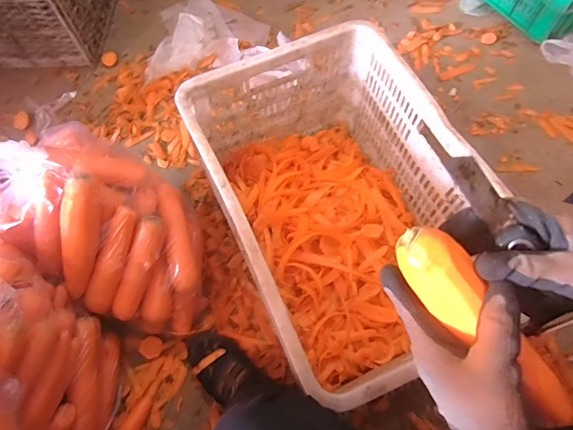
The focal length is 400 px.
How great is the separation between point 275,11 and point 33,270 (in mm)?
860

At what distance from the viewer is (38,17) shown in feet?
2.81

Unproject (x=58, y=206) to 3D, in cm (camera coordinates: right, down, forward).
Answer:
(-31.7, -1.2, 54.3)

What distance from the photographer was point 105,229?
58.9 centimetres

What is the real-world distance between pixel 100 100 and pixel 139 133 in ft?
0.48

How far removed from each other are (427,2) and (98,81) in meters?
0.87

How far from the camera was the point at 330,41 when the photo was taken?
68.6cm

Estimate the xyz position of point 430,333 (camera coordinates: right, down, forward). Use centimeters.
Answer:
(11.2, 9.3, 31.8)

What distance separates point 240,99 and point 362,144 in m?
0.30

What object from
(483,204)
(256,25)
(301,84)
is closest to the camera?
(483,204)

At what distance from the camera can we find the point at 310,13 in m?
1.07

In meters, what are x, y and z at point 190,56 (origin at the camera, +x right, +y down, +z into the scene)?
(-0.229, -0.376, 0.945)

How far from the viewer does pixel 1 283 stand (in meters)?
0.49

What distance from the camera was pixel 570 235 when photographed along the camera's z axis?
0.31 meters

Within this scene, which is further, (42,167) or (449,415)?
(42,167)

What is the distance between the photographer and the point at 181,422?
2.238 feet

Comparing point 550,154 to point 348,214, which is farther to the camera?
point 550,154

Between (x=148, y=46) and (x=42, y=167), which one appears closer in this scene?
(x=42, y=167)

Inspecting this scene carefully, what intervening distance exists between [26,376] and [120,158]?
322mm

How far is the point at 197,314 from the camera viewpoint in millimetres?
723

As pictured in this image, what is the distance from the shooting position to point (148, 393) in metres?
0.68

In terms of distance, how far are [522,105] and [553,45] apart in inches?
6.94

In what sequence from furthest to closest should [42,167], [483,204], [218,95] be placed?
[218,95] > [42,167] > [483,204]
